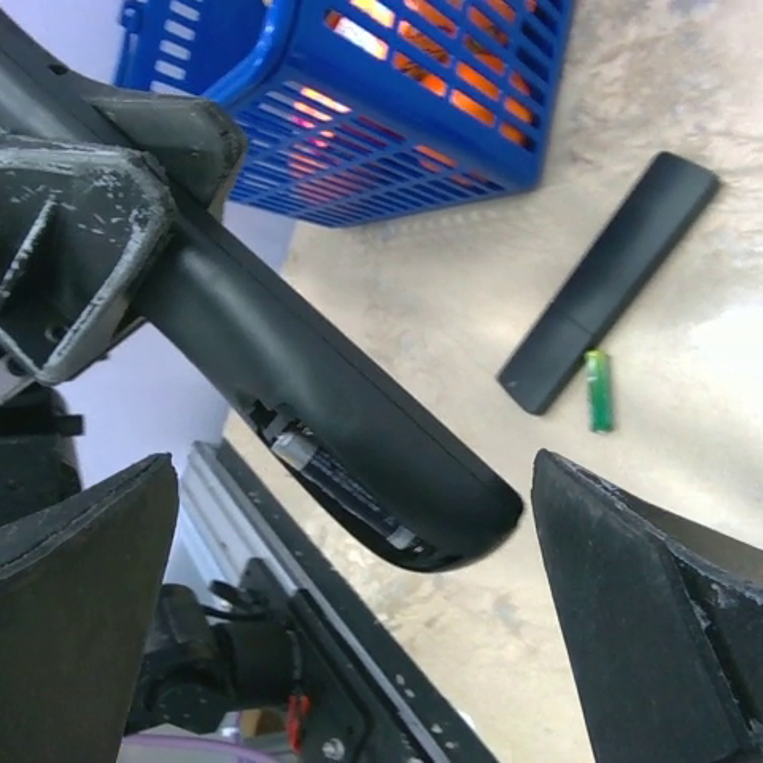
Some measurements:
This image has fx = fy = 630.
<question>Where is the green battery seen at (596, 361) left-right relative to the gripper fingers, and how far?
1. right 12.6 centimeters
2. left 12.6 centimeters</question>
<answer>1.</answer>
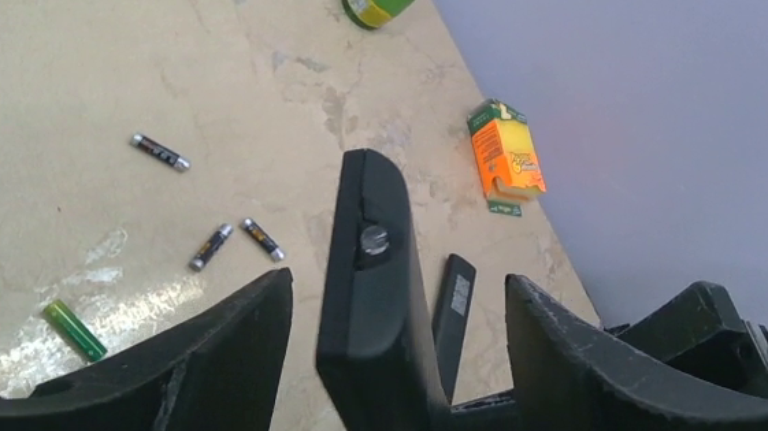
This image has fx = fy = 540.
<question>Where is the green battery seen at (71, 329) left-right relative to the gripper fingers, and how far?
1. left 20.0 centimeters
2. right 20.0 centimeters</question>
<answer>1.</answer>
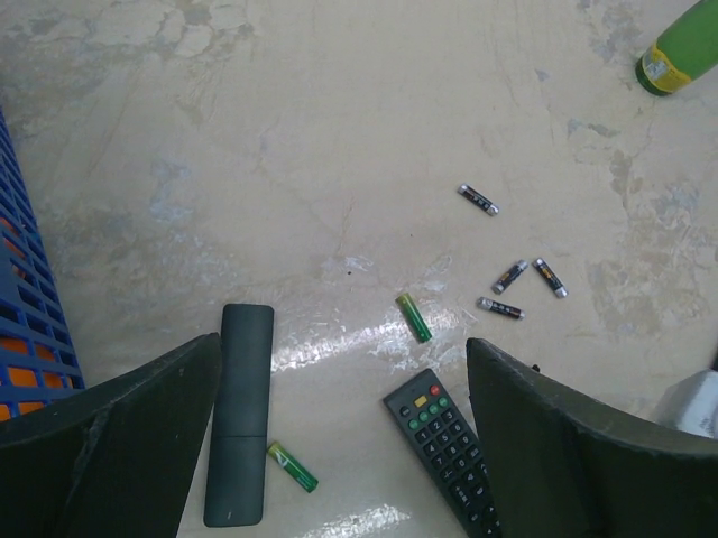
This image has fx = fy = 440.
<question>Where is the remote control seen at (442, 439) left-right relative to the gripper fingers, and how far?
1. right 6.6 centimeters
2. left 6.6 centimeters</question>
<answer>1.</answer>
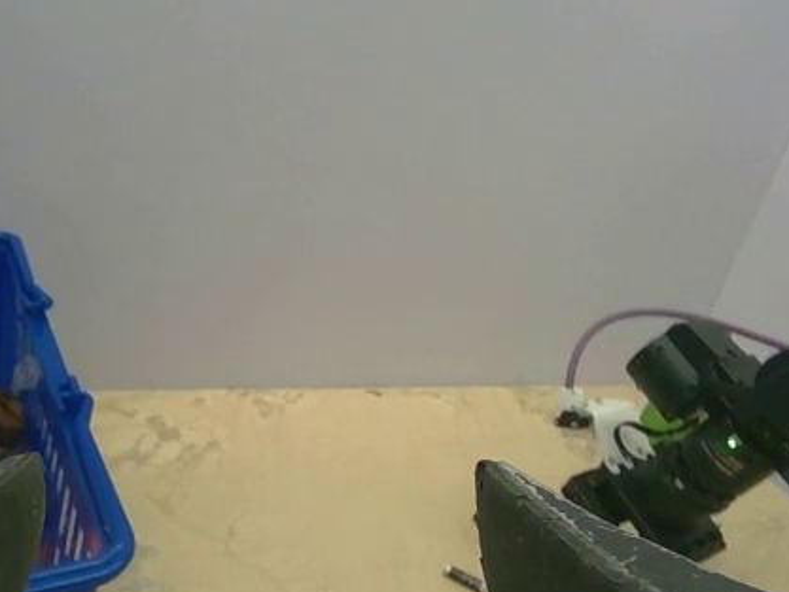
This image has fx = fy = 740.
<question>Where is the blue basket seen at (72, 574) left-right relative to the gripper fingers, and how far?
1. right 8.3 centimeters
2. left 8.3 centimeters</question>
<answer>2.</answer>
